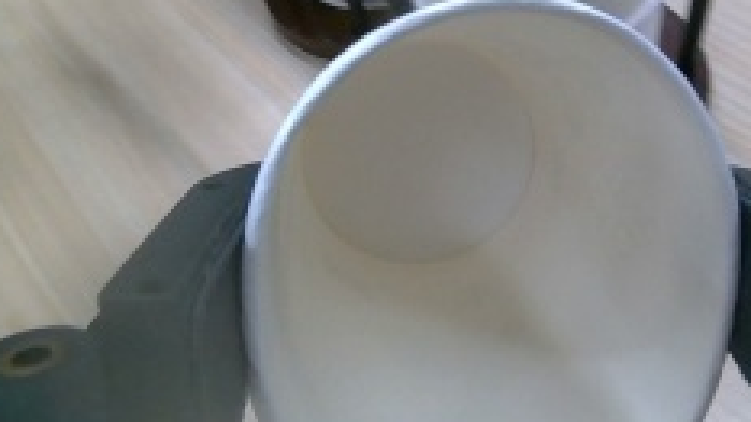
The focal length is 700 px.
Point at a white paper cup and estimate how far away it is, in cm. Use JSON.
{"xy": [491, 230], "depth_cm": 14.7}
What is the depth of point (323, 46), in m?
0.28
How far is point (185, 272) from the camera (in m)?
0.07
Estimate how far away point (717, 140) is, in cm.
8.6
